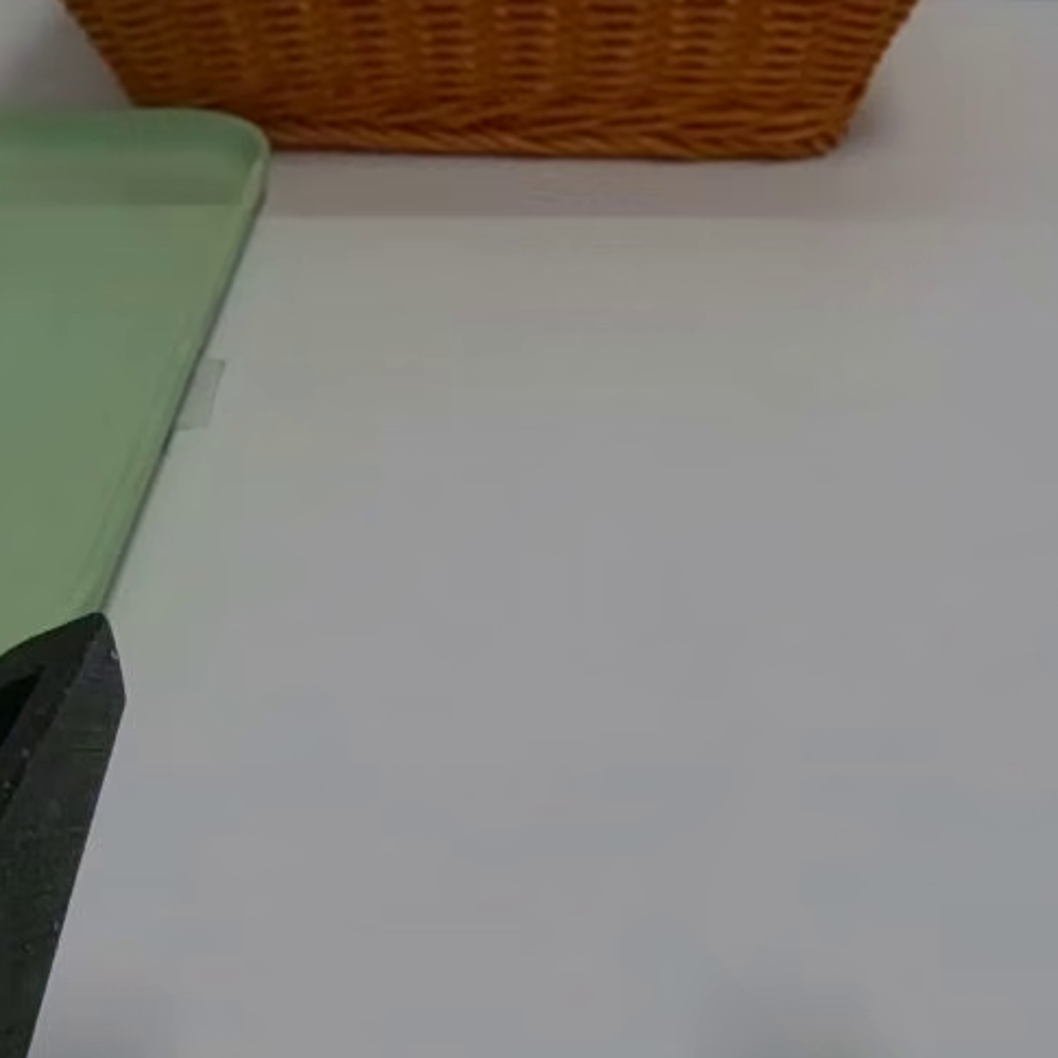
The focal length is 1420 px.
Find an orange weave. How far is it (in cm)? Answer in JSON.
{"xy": [681, 42], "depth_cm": 40.8}
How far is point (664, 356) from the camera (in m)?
0.359
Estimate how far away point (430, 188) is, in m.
0.432
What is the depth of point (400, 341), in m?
0.364
